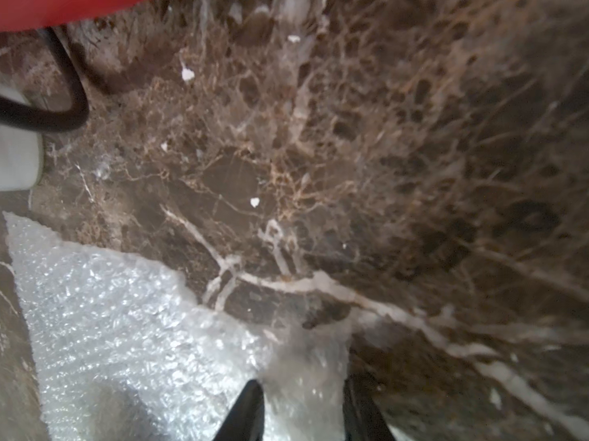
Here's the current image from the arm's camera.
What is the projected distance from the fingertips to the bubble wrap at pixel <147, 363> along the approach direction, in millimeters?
Roughly 49 millimeters ahead of the tips.
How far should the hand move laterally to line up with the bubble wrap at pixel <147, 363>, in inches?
3.6 inches to the left, more or less.
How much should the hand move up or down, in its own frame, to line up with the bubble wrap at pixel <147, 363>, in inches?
The gripper should go 1.8 inches down.
